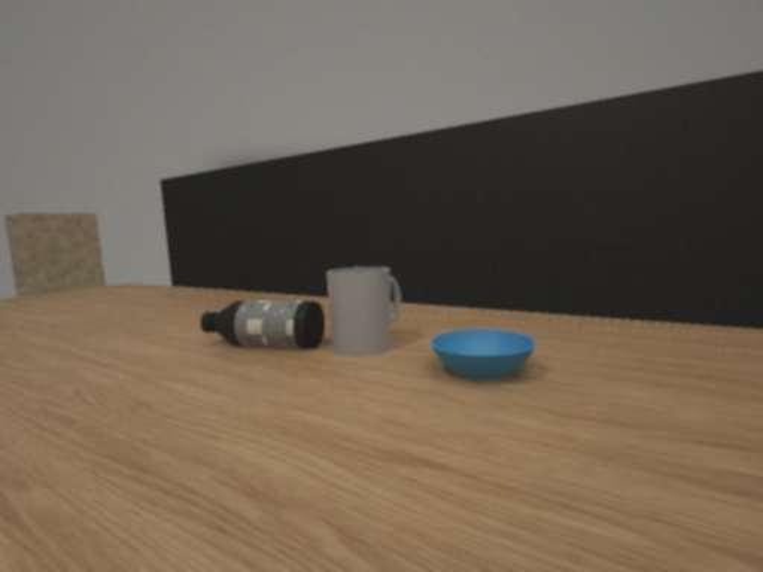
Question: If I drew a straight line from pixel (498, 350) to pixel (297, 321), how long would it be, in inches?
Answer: Around 10in.

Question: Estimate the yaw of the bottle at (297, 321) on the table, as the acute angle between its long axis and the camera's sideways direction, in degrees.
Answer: Around 18°.

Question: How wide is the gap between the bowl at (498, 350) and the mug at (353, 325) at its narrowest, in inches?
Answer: Around 3in.

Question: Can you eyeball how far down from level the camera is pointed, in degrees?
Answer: Around 8°.

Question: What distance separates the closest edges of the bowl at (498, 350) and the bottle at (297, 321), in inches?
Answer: Around 6in.

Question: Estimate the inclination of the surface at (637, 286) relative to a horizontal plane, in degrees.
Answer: Around 90°.

